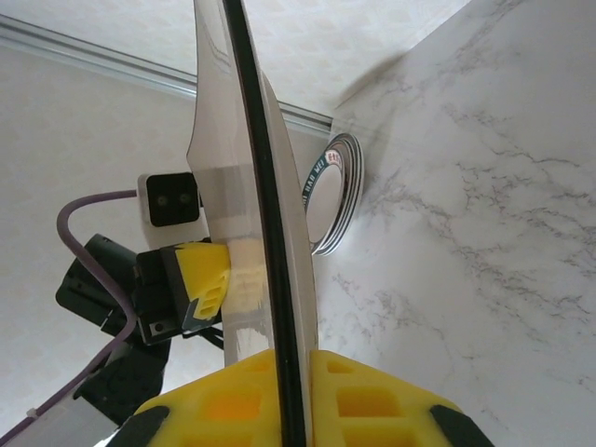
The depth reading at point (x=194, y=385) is 71 mm.
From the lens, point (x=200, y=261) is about 228 mm away.
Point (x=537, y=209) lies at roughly 265 mm from the camera.
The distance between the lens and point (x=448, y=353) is 320 mm.
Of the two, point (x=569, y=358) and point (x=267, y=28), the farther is point (x=267, y=28).
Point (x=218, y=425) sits 58 mm from the camera.
